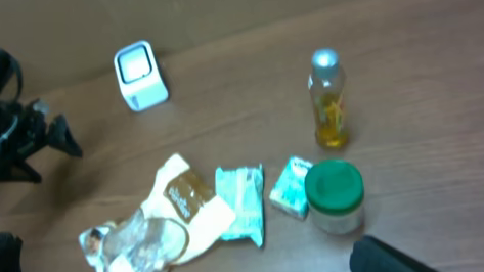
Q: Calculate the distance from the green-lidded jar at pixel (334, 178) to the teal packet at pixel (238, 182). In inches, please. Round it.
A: Measured in 3D, the distance from the green-lidded jar at pixel (334, 178) to the teal packet at pixel (238, 182) is 6 in.
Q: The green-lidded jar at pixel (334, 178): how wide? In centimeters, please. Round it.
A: The width of the green-lidded jar at pixel (334, 178) is 6 cm.
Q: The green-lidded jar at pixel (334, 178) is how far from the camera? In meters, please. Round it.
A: The green-lidded jar at pixel (334, 178) is at a depth of 0.39 m.
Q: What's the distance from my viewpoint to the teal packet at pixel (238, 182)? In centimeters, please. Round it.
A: Measured from the camera, the teal packet at pixel (238, 182) is 51 cm away.
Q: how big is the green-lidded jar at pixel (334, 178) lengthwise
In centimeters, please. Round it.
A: The object referred to as the green-lidded jar at pixel (334, 178) is roughly 9 cm long.
